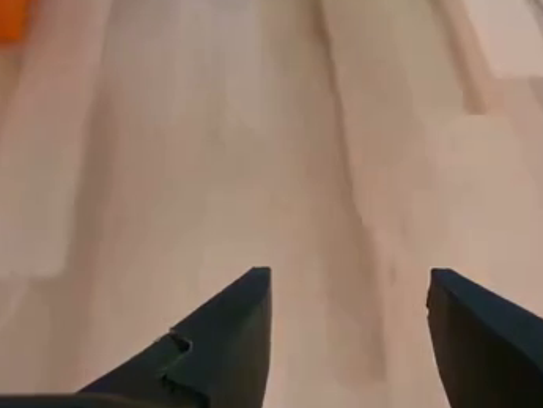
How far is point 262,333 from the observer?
3.56 inches

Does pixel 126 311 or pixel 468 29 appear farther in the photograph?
pixel 468 29

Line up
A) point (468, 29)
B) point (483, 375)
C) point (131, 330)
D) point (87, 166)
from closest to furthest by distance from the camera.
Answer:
point (483, 375), point (131, 330), point (87, 166), point (468, 29)

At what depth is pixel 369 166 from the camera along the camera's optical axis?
0.263 m

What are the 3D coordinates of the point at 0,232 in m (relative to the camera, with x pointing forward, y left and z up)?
(0.252, 0.128, -0.013)

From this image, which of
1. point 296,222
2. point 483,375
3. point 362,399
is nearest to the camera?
point 483,375

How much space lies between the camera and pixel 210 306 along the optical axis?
0.086 m

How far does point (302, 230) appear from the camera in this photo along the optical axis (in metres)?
0.245

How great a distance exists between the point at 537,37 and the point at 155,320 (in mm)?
280

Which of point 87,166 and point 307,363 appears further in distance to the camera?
point 87,166

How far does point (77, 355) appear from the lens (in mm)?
219

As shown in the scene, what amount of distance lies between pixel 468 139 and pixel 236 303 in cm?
22.0

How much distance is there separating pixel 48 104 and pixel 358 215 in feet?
0.600

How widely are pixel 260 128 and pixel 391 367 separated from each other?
14.0cm

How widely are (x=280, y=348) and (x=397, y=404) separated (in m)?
0.052

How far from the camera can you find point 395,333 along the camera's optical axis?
0.709 feet

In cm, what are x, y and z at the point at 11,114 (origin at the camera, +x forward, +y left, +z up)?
(29.1, 14.2, 4.9)

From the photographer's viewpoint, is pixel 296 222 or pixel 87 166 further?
pixel 87 166

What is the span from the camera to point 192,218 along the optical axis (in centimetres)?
25.1

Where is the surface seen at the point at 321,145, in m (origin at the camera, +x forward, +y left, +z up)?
(0.271, -0.027, 0.031)

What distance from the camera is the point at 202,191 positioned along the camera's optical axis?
0.259 metres

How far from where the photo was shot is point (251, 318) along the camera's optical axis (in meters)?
0.081

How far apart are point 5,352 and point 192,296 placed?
79mm
